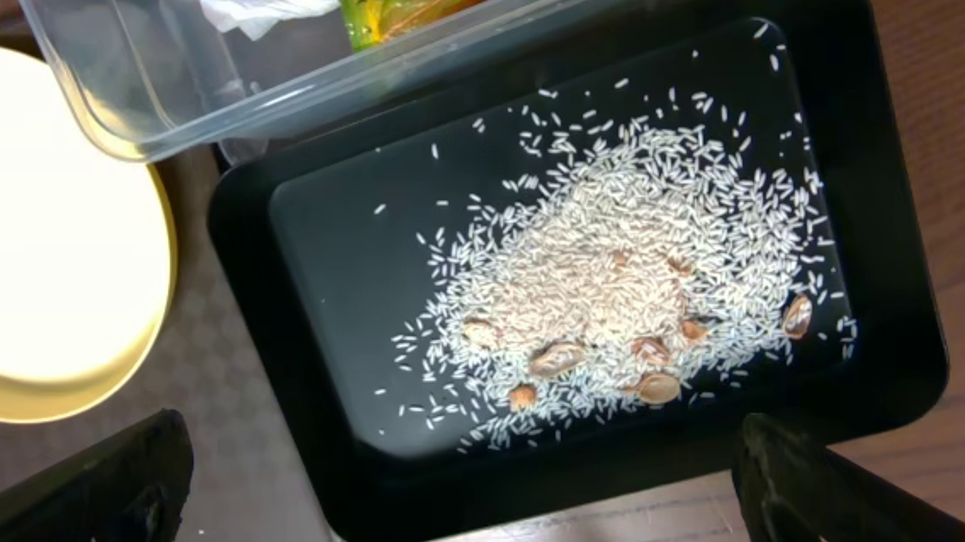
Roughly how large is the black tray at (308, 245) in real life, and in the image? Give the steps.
Real span ≈ 27.3 cm
Edge pixels: (254, 339), (906, 181)
Span in pixels = sqrt((906 - 254)^2 + (339 - 181)^2) = 671 px
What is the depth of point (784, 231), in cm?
24.9
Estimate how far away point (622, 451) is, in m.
0.267
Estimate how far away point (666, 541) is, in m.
0.286
